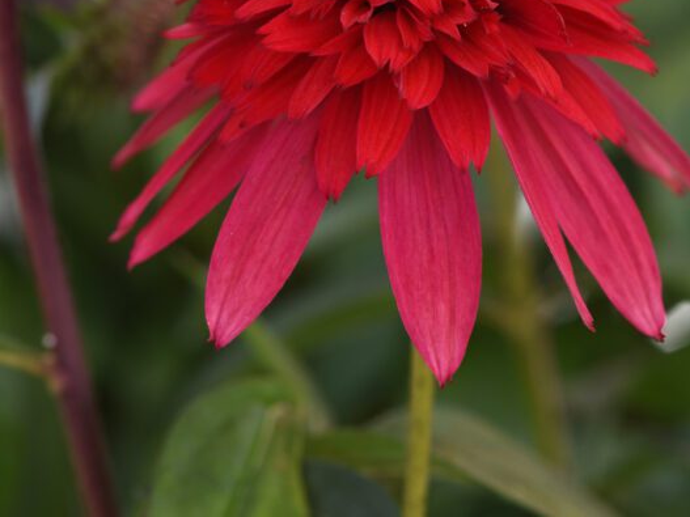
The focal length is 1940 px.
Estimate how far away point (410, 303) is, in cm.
24.5
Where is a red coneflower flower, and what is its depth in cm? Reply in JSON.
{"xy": [406, 80], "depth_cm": 25.1}
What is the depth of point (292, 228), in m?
0.251
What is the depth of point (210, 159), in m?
0.267
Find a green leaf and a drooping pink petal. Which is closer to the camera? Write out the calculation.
Green leaf: at (464, 461), depth ≈ 29.1 cm
Drooping pink petal: at (431, 248), depth ≈ 24.9 cm
Depths: 24.9 < 29.1
Closer: drooping pink petal
